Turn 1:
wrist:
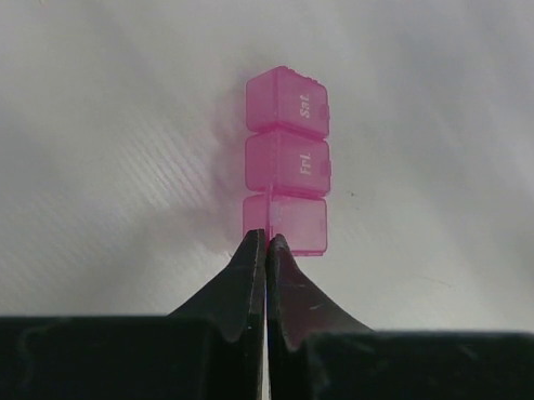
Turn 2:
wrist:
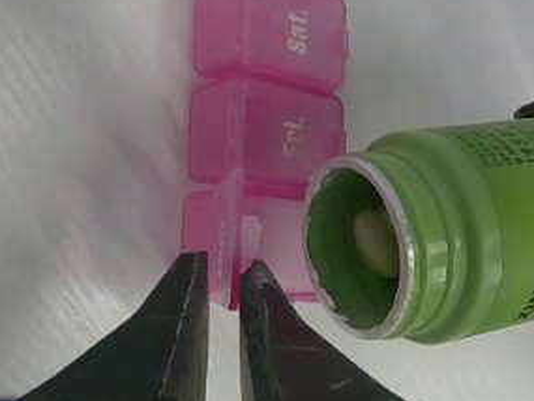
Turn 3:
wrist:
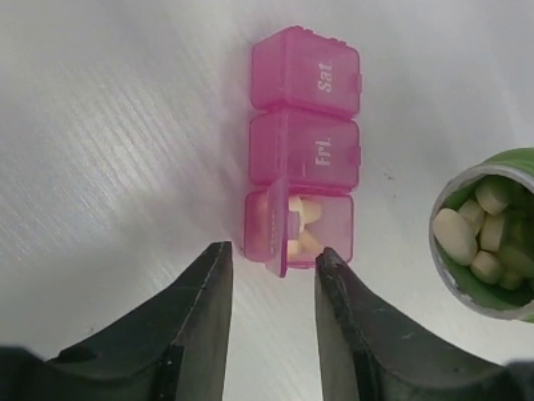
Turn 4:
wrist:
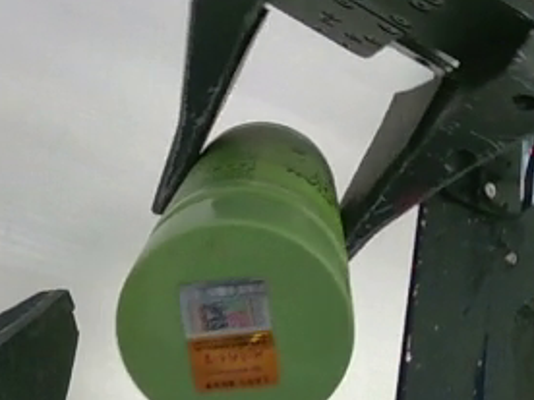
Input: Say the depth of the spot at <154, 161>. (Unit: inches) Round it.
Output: 18in.
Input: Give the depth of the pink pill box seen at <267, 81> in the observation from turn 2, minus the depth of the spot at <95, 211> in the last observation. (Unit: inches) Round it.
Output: -10in.
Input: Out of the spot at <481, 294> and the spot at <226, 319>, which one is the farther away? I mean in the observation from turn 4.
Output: The spot at <481, 294>.
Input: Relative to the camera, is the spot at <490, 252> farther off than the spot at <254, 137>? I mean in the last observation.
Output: Yes.
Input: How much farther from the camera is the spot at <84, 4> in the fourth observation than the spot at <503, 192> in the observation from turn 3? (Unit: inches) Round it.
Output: 13in.
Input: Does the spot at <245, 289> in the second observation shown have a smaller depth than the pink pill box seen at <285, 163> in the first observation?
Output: Yes.
